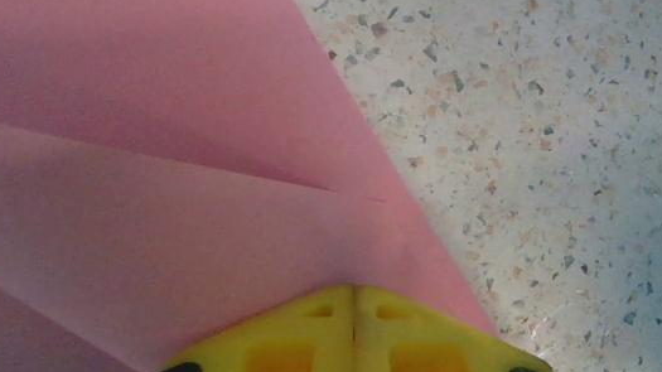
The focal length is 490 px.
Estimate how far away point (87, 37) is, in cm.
7.8
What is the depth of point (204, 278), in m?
0.083
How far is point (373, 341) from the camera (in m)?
0.070
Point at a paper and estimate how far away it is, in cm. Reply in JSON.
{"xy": [146, 37], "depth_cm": 8.1}
